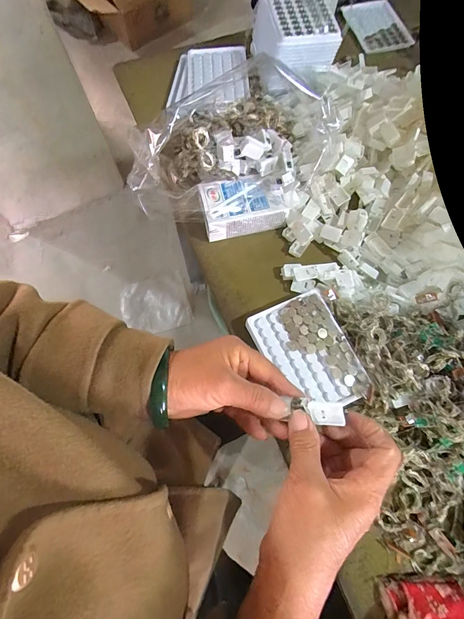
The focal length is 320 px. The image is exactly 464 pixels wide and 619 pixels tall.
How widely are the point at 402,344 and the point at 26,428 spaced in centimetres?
35.1

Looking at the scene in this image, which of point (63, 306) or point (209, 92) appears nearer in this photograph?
point (63, 306)

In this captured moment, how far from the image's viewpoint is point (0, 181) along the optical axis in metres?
1.002

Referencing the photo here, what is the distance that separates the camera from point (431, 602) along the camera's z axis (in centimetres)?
29.4

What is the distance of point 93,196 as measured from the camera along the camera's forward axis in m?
1.208

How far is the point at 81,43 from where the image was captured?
1.418 meters

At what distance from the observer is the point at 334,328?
36.9cm

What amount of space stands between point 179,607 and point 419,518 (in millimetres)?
238

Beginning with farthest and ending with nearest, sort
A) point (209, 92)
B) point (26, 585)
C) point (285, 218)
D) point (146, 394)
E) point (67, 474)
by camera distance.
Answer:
point (209, 92) > point (285, 218) > point (146, 394) > point (67, 474) > point (26, 585)

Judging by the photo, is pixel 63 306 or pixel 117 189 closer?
pixel 63 306

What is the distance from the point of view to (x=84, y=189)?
1.174 metres

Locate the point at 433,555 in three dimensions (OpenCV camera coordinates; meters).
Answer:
(0.194, 0.235, 0.316)

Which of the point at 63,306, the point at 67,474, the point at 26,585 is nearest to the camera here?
the point at 26,585

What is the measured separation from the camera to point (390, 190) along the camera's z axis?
43.8 centimetres

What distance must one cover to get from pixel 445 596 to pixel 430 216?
38.5 centimetres

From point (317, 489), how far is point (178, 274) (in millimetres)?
989

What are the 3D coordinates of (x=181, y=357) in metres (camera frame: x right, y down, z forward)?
(-0.042, 0.039, 0.268)

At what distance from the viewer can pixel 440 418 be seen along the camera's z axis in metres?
0.323

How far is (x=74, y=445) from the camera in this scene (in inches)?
7.80

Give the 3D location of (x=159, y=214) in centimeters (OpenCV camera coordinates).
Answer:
(-27.6, -36.6, 122.0)

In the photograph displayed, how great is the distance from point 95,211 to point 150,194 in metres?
0.240

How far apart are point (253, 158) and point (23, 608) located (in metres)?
0.427

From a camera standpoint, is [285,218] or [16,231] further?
[16,231]
